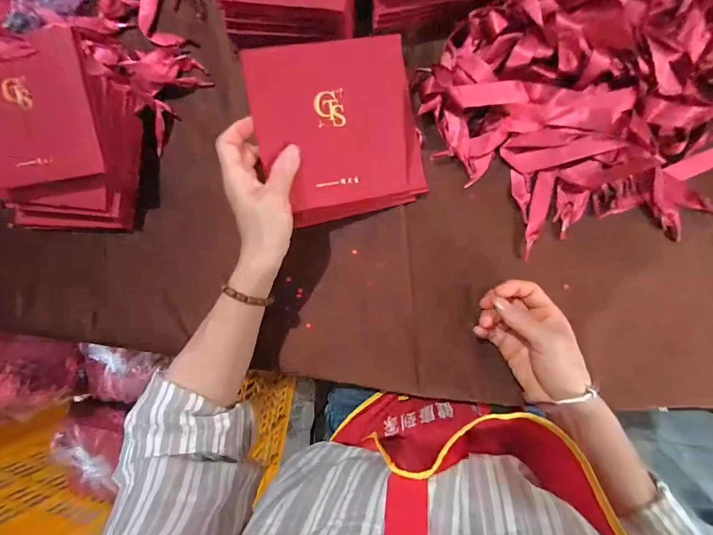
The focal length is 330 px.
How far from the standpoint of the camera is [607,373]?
0.350 metres

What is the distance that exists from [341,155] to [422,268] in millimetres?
146

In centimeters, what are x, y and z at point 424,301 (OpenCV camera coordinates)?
(7.4, 3.7, 36.1)

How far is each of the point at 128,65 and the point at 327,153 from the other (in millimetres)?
289

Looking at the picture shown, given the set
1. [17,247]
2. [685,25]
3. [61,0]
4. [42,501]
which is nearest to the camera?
[685,25]

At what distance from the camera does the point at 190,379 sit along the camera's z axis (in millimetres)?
290

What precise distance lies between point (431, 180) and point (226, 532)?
35.6cm

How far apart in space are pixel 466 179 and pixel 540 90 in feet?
0.364

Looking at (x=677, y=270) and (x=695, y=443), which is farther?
(x=695, y=443)

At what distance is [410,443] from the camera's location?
366 millimetres

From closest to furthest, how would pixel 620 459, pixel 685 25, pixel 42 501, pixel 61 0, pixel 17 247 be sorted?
pixel 620 459
pixel 685 25
pixel 61 0
pixel 17 247
pixel 42 501

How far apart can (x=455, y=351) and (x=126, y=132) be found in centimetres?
44.8

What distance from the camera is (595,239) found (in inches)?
13.39

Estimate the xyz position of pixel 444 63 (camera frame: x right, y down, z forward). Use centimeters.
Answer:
(9.7, -22.4, 36.5)

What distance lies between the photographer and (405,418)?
1.275ft

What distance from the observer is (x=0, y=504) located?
65.2 centimetres

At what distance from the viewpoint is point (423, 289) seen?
14.29 inches

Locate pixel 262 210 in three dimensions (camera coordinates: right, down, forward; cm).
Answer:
(-8.4, -5.1, 29.6)

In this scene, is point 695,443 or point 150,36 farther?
point 695,443

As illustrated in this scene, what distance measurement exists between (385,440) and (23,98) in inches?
20.64

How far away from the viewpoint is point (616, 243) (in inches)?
13.36

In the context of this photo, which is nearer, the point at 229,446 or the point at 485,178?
the point at 229,446

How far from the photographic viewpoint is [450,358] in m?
0.352
